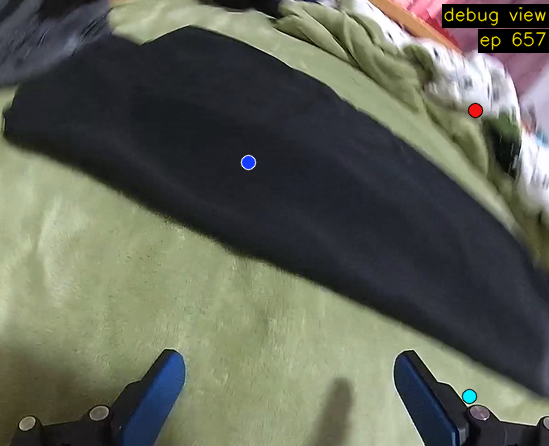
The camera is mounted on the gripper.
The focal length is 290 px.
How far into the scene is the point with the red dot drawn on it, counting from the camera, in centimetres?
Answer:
58.5 cm
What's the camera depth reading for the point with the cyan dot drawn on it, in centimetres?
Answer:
15.0 cm
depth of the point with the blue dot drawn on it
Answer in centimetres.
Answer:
17.4 cm
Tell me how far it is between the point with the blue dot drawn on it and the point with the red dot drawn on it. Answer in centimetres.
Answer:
73.4 cm
